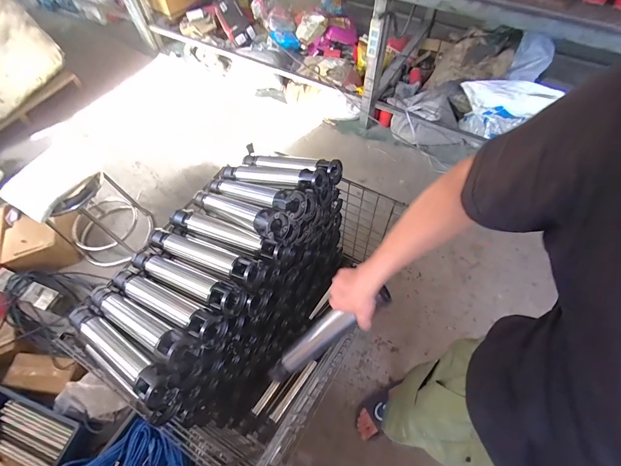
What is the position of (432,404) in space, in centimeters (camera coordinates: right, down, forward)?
(21.5, 30.2, 55.8)

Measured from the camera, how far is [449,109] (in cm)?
200.5

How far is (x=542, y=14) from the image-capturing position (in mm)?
1275

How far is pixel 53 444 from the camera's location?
1.199 metres

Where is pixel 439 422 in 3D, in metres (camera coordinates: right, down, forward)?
(0.225, 0.329, 0.551)

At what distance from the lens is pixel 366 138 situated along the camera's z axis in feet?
6.837

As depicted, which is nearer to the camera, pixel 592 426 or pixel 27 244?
pixel 592 426

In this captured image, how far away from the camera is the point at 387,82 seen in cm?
219.9

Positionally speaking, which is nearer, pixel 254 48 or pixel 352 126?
pixel 352 126

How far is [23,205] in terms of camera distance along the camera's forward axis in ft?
4.341

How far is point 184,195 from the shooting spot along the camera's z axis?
73.40 inches

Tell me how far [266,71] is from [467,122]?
1444 millimetres

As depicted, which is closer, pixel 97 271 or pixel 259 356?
pixel 259 356

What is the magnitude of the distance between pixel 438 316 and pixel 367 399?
508 millimetres

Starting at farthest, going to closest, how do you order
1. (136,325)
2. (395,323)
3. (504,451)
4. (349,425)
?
1. (395,323)
2. (349,425)
3. (136,325)
4. (504,451)

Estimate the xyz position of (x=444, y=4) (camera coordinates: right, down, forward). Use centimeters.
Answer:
(59.2, -100.5, 139.2)

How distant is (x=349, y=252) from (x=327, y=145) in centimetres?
92.9

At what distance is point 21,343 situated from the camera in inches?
54.63

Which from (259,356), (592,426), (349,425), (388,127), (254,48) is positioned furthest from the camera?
(254,48)

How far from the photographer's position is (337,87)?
2.137 m

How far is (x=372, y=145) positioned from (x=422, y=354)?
1270 mm

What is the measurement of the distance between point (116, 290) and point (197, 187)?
113.4cm

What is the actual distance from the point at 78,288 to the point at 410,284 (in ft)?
5.465
